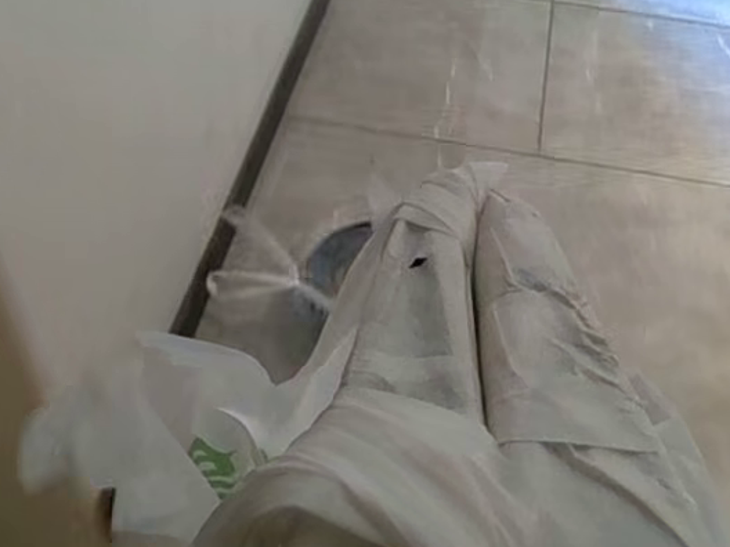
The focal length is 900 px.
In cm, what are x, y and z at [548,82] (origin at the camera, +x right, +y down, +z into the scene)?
(27.4, -28.8, 133.7)

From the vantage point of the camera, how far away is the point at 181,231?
943mm

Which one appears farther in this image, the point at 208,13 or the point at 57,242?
the point at 208,13

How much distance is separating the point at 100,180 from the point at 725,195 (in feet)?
2.735

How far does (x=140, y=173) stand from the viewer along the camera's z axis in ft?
2.630

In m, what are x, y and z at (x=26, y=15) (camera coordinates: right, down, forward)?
(-0.214, -0.163, 0.562)

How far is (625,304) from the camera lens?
105.1 cm

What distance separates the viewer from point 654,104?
1.310m

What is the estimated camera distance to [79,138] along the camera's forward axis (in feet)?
2.180

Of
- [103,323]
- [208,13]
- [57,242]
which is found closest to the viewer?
[57,242]

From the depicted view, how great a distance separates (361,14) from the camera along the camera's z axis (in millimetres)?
1440

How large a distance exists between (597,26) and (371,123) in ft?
1.489

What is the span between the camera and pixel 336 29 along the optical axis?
4.621 ft

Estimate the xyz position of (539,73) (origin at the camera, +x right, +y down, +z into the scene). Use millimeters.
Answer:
(264, -303, 1347)

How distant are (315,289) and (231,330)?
0.117 metres

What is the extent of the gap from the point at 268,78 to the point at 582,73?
0.489 metres

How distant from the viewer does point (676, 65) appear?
1376 mm

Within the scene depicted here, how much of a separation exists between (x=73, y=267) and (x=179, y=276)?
263 mm

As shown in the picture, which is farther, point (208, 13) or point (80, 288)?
point (208, 13)

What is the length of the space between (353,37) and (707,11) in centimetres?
60.4

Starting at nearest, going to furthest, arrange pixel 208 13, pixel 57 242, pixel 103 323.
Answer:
pixel 57 242 → pixel 103 323 → pixel 208 13

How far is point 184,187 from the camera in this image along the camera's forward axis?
928 millimetres
